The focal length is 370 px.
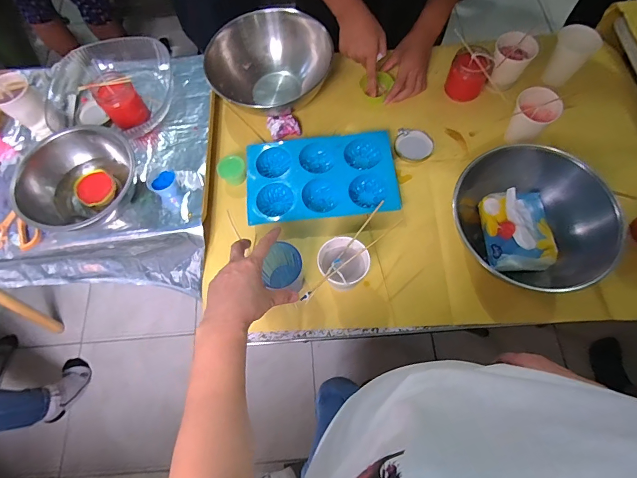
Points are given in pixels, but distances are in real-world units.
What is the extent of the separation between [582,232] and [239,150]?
60.1 centimetres

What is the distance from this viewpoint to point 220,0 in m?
1.265

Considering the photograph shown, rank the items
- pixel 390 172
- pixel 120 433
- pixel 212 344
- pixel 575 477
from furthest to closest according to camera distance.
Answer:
pixel 120 433, pixel 390 172, pixel 212 344, pixel 575 477

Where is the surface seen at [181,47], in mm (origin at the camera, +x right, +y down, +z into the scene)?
(-650, -904, 1759)

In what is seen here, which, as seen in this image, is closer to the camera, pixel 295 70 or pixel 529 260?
pixel 529 260

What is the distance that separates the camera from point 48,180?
59.9 cm

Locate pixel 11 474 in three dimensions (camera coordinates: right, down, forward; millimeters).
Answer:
(-898, 690, 1087)

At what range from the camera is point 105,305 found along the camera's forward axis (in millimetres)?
1301

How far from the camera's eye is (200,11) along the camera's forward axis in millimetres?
1319

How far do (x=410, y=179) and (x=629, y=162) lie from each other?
15.11 inches

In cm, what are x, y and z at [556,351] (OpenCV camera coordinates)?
(75.2, 35.7, 117.5)

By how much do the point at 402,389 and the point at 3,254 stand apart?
0.705 meters

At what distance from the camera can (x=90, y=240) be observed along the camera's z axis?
62.4 centimetres

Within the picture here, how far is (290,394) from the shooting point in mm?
1194

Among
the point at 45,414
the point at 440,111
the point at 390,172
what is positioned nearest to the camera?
the point at 390,172

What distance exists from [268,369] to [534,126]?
1001 mm

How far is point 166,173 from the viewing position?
0.628 m

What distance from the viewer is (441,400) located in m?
0.285

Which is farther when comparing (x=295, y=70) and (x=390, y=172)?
(x=295, y=70)

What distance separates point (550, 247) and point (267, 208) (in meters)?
0.454

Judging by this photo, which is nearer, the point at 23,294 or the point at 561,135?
the point at 561,135

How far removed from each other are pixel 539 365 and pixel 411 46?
0.581 metres

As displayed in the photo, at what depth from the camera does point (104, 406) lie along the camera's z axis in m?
1.218
